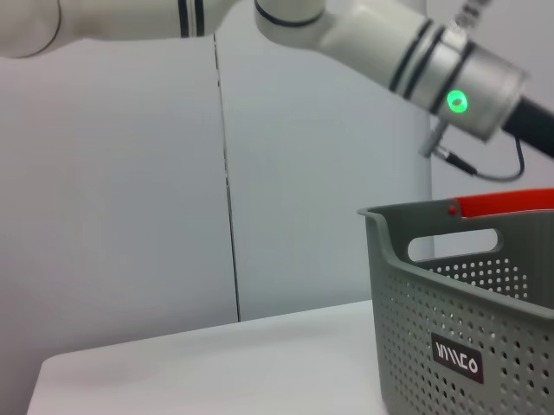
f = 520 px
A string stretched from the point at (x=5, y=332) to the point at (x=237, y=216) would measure 38.5cm.
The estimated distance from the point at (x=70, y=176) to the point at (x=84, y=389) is 32.3cm.
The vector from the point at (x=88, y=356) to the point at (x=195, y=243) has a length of 23.0cm.
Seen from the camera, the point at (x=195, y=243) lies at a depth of 84.9cm.
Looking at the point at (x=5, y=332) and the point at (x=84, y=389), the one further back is the point at (x=5, y=332).
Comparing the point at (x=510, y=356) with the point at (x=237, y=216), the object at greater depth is the point at (x=237, y=216).
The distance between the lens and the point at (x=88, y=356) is 72.0cm.
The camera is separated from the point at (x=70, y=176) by 78.9cm.
